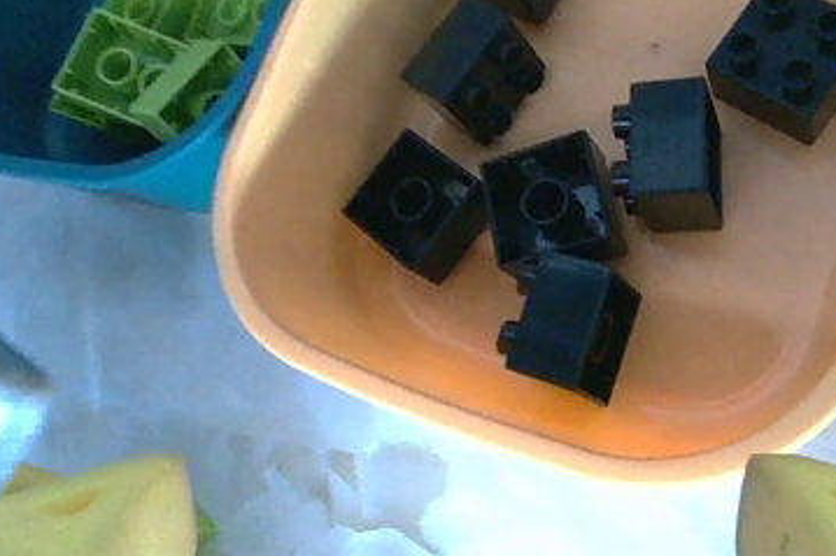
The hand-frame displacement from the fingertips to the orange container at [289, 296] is 4.4 cm left, 6.3 cm down and 12.9 cm forward.
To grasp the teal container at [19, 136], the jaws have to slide left.
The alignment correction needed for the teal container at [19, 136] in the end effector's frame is 16.7 cm left and 7.1 cm down.
